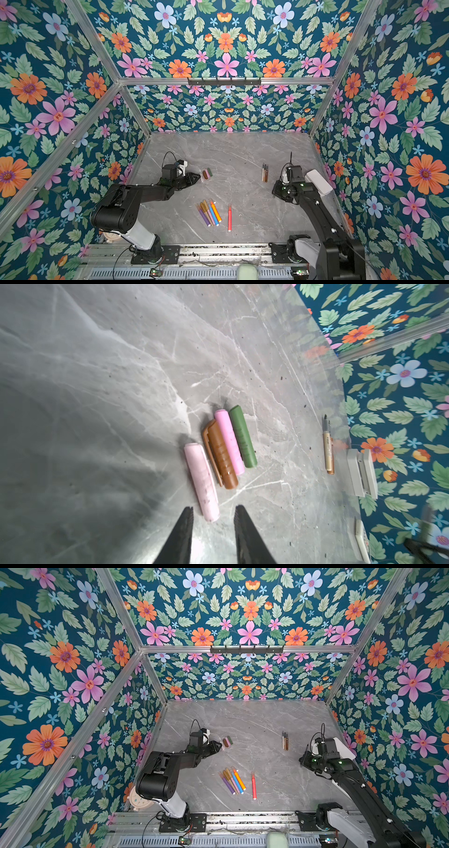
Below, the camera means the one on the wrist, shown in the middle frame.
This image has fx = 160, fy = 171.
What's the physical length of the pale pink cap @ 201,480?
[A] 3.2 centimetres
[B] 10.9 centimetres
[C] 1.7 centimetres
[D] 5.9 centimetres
[D]
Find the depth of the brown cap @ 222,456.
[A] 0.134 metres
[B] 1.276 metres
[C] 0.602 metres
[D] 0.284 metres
[A]
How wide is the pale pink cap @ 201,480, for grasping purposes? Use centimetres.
1.6 centimetres
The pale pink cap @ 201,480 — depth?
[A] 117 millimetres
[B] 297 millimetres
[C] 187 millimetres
[A]
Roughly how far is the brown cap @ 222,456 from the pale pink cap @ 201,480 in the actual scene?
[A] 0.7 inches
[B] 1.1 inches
[B]
